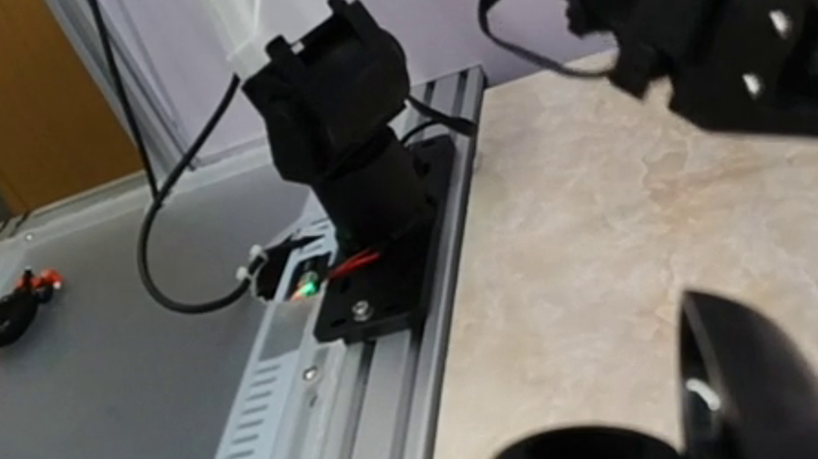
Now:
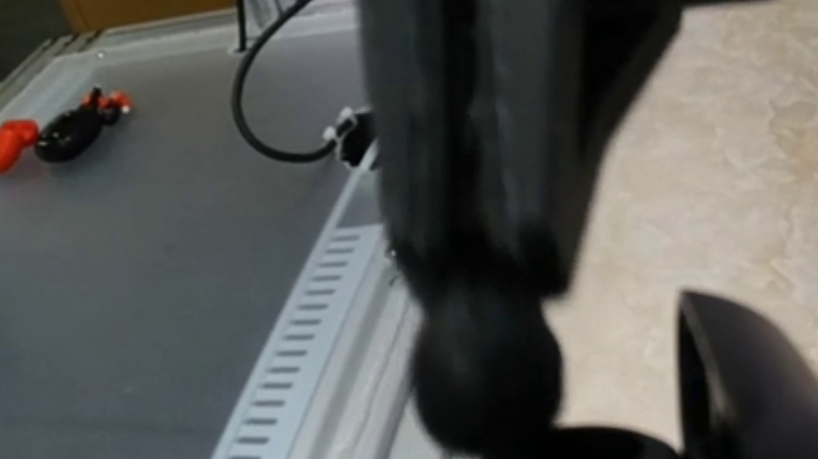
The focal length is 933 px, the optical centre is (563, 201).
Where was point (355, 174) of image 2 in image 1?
[271, 307]
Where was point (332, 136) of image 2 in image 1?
[245, 275]
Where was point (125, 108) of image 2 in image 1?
[56, 284]
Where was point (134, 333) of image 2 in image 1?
out of view
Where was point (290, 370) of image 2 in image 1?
out of view
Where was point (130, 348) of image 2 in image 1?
out of view
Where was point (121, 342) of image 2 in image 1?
out of view
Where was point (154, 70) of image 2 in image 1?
[80, 242]
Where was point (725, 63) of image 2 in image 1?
[598, 130]
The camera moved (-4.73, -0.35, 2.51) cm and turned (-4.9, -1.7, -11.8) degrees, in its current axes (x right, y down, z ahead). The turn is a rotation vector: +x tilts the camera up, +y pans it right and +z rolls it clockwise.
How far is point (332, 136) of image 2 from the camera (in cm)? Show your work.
In image 1: (245, 275)
Lens distortion: too large to triangulate
Estimated depth ~ 59.6 cm
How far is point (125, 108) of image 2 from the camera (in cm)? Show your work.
In image 1: (56, 284)
Lens distortion: too large to triangulate
Estimated depth ~ 70.2 cm
